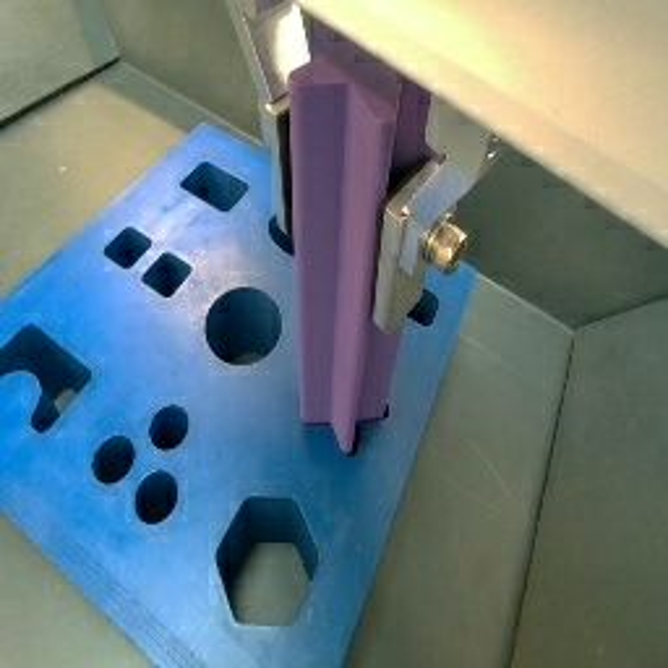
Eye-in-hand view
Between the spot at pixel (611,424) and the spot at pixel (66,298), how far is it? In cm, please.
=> 32.1 cm.
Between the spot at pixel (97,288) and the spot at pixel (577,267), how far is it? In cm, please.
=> 32.2 cm.
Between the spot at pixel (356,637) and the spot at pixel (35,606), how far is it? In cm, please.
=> 16.1 cm.
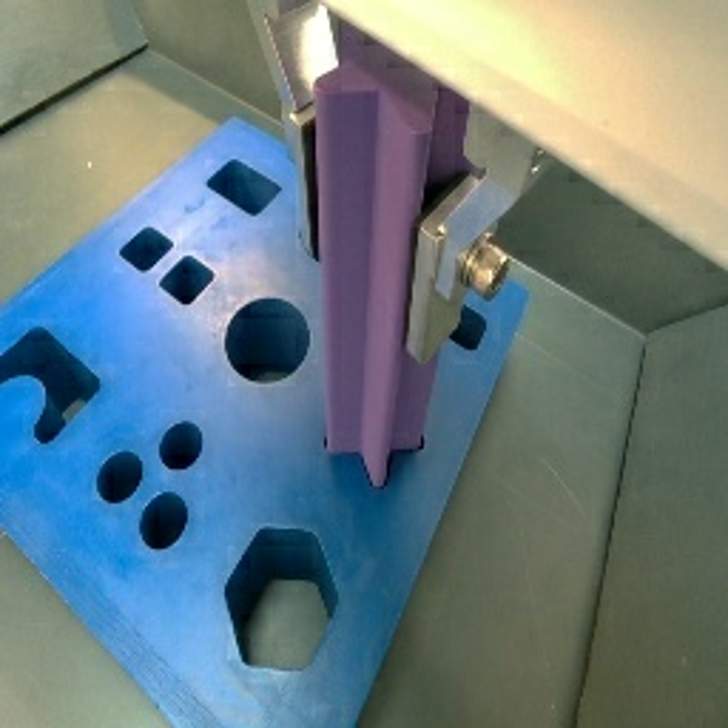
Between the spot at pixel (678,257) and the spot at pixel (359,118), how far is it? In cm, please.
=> 27.4 cm.
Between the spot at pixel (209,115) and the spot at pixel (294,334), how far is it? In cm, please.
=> 24.6 cm.
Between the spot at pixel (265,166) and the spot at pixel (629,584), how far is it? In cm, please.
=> 27.3 cm.
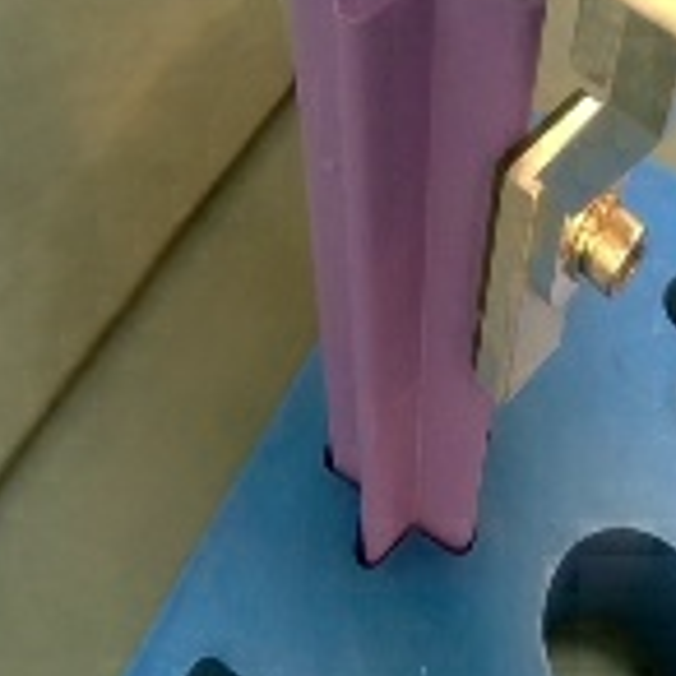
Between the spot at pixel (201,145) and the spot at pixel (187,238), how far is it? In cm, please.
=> 3.0 cm.
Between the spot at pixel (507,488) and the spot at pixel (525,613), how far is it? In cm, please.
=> 2.6 cm.
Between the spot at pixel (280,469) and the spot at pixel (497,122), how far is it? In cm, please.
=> 11.0 cm.
